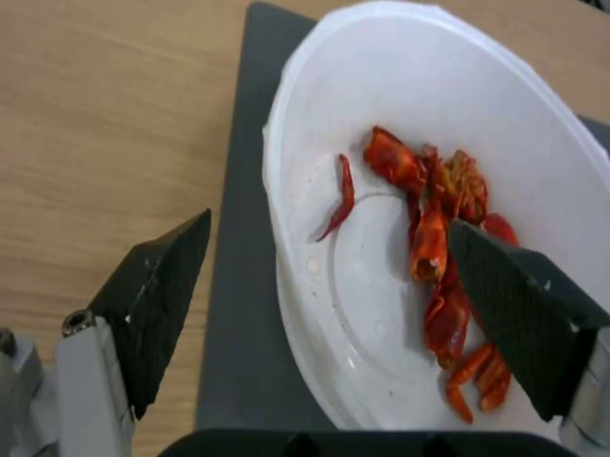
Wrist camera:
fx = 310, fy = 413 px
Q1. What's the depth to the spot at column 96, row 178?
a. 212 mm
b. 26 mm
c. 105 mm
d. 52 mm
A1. a

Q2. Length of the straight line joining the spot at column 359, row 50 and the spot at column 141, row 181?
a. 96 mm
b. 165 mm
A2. b

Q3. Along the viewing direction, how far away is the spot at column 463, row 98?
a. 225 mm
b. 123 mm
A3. a

